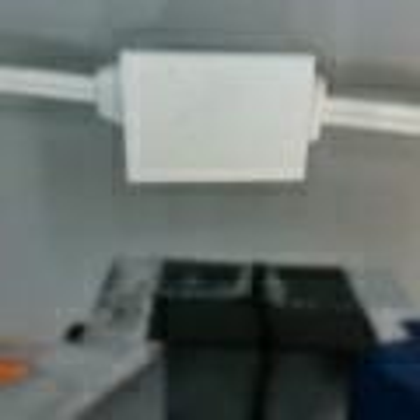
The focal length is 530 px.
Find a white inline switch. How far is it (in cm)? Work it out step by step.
Pixel: (218, 117)
Endpoints: (218, 54), (218, 180)
Span in the image = 180 - 54 = 126 px
True span ≈ 2.9 cm
Depth = focal length * true span / span in the image = 530 * 2.9 / 126 = 12.2 cm
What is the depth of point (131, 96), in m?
0.123
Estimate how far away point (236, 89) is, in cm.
12.0
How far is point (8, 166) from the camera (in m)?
0.163
